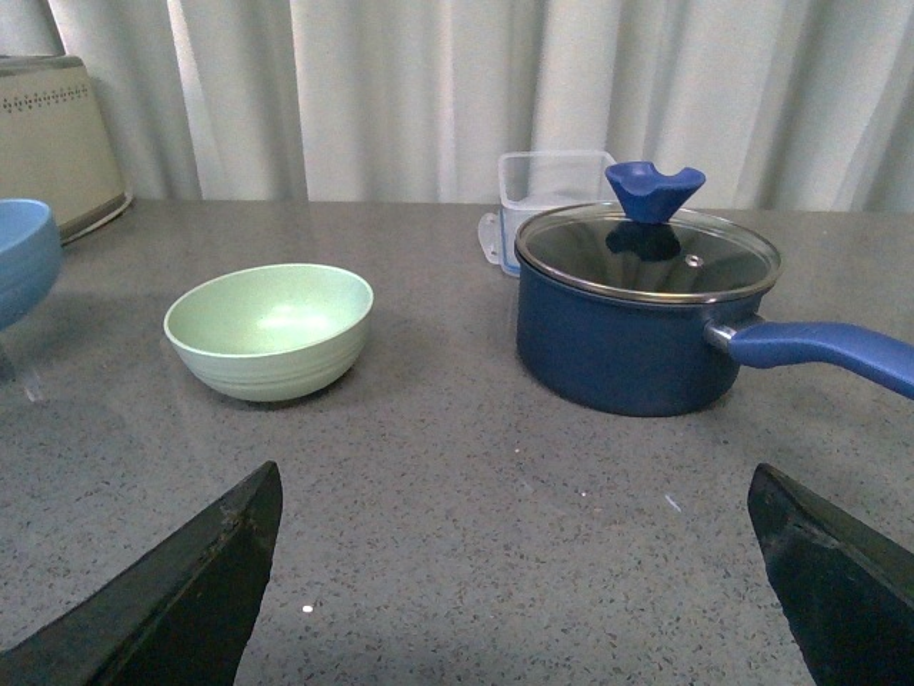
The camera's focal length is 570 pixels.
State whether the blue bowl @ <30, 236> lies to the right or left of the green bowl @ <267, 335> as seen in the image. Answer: Left
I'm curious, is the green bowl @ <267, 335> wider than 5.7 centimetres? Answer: Yep
